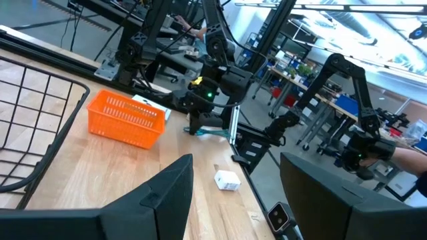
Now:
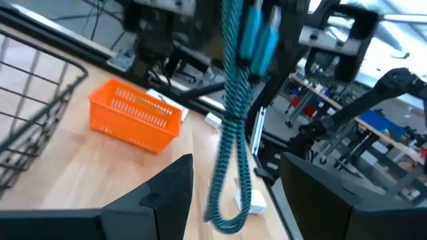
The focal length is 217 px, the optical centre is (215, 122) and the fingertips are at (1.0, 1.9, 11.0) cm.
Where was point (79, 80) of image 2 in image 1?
[86, 97]
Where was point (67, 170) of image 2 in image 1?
[77, 166]
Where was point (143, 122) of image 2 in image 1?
[133, 124]
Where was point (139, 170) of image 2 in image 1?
[133, 163]
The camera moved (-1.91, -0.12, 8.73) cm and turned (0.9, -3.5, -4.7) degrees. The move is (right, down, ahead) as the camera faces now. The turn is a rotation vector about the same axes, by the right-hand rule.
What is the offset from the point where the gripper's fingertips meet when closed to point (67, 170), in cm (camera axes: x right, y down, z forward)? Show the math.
In image 1: (77, 166)
Lens distortion: small
Without the rotation = (77, 166) rotated by (-0.9, 3.5, 4.7) degrees = (91, 157)
Shift in x = 91 - 67 = 24 px
Pixels from centre = 91 - 215 = -124 px
Depth = (focal length × move right - pixels from centre × move ahead) / shift = (217 × (-1.91) - (-124) × 8.73) / 24 = (-414.47 - (-1082.52)) / 24 = 668.05 / 24 = 27.8 cm
Right of the camera ≈ -19.2 cm
Down from the camera ≈ 6.2 cm
From the fingertips = (right, down, depth) - fingertips = (-19.2, 6.2, 27.8) - (1.0, 1.9, 11.0) = (-20.2, 4.3, 16.8) cm
Is that point where the fingertips would close? no
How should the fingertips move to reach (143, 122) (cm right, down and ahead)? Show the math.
In image 1: (133, 124)
Lens distortion: small
Without the rotation = (133, 124) rotated by (-0.9, 3.5, 4.7) degrees = (148, 121)
Shift in x = 148 - 143 = 5 px, too small to triangulate
Estimated depth ≈ 34.6 cm
Right of the camera = (x - centre x) × depth / focal length = (143 - 215) × 34.6 / 217 = -11.5 cm
Down from the camera = (y - centre y) × depth / focal length = (122 - 122) × 34.6 / 217 = 0.0 cm
From the fingertips = (right, down, depth) - fingertips = (-11.5, 0.0, 34.6) - (1.0, 1.9, 11.0) = (-12.5, -1.9, 23.6) cm
Is that point where the fingertips would close? no
